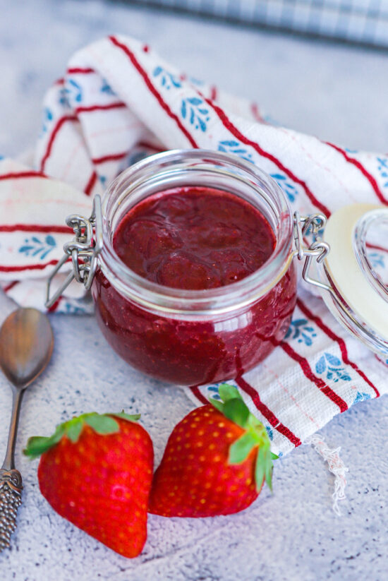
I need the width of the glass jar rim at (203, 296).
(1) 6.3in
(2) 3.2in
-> (2)
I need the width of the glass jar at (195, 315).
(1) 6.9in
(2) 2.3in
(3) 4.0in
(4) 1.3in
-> (3)
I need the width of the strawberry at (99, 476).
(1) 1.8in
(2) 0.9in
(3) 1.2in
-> (1)
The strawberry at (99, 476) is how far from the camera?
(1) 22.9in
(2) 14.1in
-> (2)
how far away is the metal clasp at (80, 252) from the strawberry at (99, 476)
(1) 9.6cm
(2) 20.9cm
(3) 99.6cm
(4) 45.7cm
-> (1)
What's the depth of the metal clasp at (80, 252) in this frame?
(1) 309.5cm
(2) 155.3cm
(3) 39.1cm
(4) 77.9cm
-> (3)
